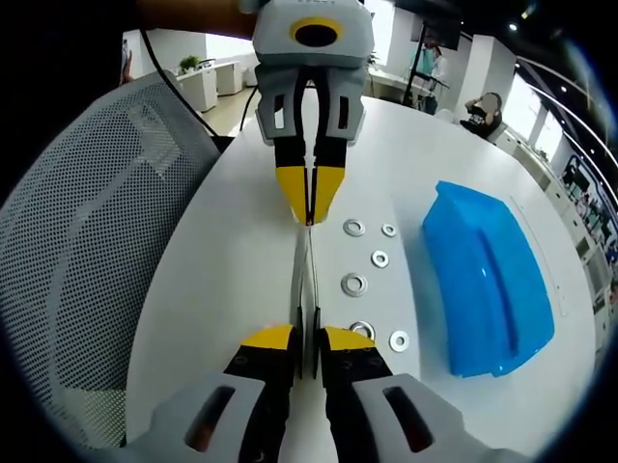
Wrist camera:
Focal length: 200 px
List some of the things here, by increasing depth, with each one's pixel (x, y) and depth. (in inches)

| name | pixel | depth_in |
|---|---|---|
| silver metal washer | [399, 340] | 4.7 |
| silver metal washer | [365, 328] | 4.9 |
| silver metal washer | [354, 285] | 5.8 |
| silver metal washer | [379, 258] | 6.4 |
| silver metal washer | [354, 228] | 7.1 |
| silver metal washer | [388, 230] | 7.2 |
| white desk | [384, 83] | 59.0 |
| white desk | [199, 88] | 83.6 |
| white desk | [229, 76] | 106.1 |

